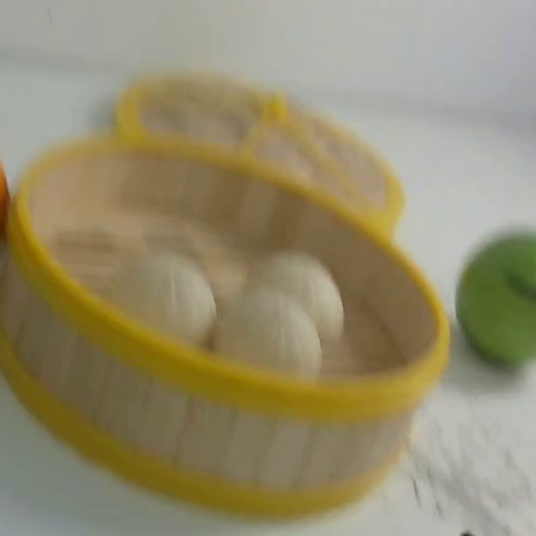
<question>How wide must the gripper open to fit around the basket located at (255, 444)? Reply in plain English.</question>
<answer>About 19.8 cm, judging by the image.</answer>
